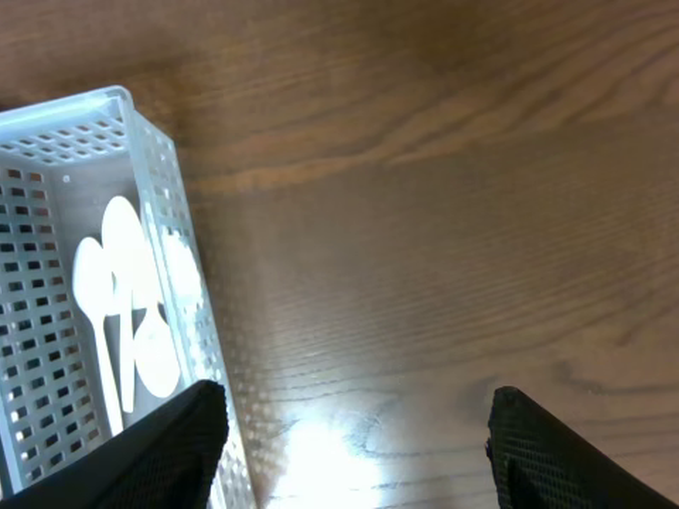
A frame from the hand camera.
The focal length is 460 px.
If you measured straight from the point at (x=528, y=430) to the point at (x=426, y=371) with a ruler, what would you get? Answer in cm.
29.1cm.
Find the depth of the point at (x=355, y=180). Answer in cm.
36.1cm.
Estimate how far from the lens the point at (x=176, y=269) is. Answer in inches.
12.0in.
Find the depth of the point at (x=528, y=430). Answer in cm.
8.0cm.
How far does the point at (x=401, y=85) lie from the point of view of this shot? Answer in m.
0.358m.
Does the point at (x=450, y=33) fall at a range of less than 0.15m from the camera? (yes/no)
No.
